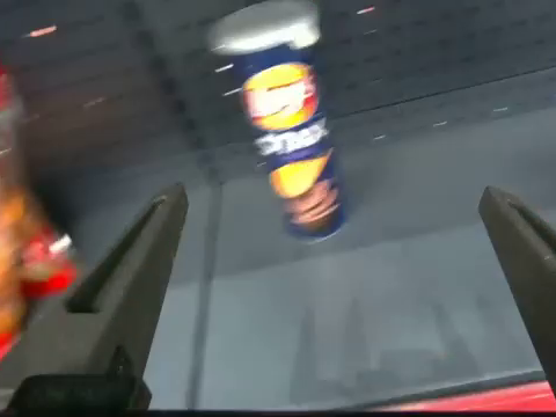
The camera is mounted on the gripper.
Query: Who's farther from the camera here, the blue chip can at (290,127) or the point at (100,158)?
Result: point at (100,158)
Query: Which is nearer to the camera, would you say: the point at (286,93) or the point at (263,166)?
Result: point at (286,93)
Query: What is the direct line distance between the blue chip can at (290,127) and the point at (393,97) (cm)? No need to be exact. Just the number.
Result: 20
Query: i need the depth for the point at (393,97)
(Unit: cm) No need to be exact. Just the number.
Result: 42
Query: Is the point at (148,286) nearer the camera than the point at (392,345), or is it the reverse?
Result: point at (148,286)
Query: Can you tell how far the point at (338,383) is from the camera (cm)? No need to be exact. Just the number.
Result: 28
